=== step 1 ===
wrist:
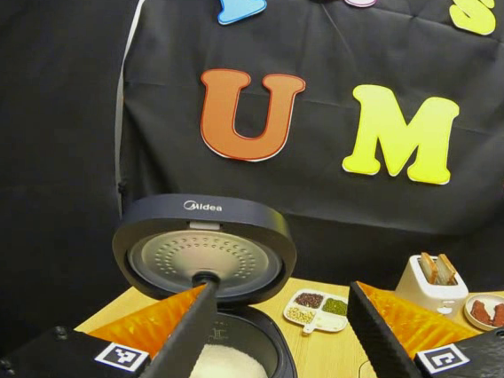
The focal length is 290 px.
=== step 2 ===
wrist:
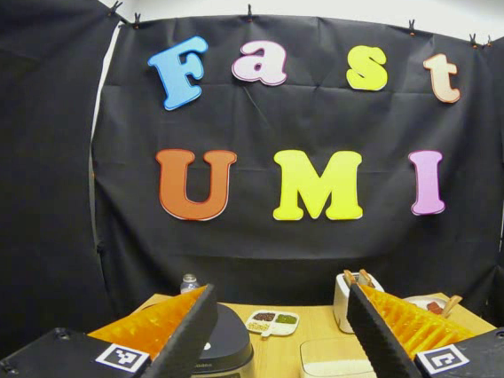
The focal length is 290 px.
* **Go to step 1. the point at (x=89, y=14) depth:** 22.8 inches
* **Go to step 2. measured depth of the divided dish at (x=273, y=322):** 29.8 inches
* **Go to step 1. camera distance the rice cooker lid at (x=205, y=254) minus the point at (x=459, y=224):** -13.1 inches
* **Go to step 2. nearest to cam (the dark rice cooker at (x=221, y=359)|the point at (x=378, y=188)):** the dark rice cooker at (x=221, y=359)
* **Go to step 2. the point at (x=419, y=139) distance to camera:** 37.2 inches
